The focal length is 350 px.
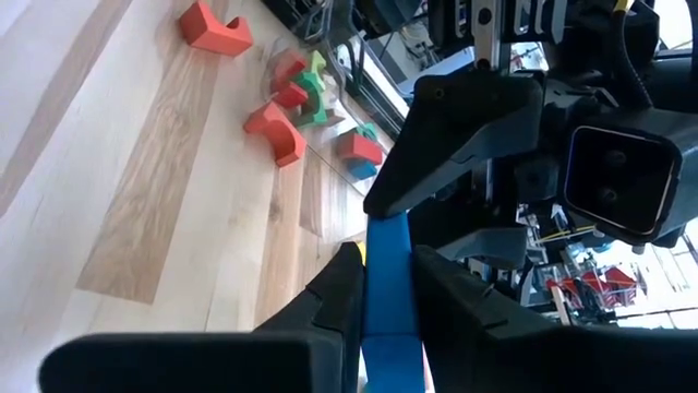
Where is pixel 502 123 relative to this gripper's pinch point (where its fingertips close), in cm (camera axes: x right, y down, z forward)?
(4.8, -4.8, 3.3)

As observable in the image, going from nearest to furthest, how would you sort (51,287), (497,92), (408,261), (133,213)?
(408,261)
(497,92)
(51,287)
(133,213)

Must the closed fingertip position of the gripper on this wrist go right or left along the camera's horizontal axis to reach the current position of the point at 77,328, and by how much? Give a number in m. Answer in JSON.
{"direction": "left", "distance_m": 0.166}

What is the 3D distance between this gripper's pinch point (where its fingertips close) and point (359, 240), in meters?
0.356

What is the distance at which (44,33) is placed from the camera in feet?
0.749

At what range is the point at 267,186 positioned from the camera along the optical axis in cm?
36.4

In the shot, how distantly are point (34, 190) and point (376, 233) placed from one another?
0.205 meters

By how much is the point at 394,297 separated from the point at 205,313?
21.8 cm

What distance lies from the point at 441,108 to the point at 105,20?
0.269 meters

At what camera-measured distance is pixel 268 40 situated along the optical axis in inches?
17.56

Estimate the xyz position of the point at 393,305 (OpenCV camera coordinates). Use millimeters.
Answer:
(10, 27, 91)

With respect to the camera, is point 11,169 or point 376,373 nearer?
point 376,373

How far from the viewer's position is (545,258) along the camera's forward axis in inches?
122.18

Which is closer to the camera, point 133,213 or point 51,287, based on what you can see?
point 51,287

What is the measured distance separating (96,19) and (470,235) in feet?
0.999

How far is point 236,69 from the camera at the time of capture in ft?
1.236

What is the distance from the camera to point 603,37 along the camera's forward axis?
20.4cm

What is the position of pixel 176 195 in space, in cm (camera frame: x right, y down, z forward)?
(-13.8, -0.2, 27.2)

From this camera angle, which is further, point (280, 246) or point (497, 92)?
point (280, 246)

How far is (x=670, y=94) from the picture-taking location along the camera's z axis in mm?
183

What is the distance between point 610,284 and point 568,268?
415 mm

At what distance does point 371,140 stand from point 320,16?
189mm

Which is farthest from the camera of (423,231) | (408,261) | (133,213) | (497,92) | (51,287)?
(133,213)

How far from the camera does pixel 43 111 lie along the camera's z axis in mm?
214

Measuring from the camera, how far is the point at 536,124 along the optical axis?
14.3 centimetres

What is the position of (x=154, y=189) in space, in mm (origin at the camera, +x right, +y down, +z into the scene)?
(-148, -6, 259)

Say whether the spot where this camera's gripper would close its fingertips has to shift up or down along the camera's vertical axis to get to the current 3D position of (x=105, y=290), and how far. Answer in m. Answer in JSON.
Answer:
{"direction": "down", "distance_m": 0.038}
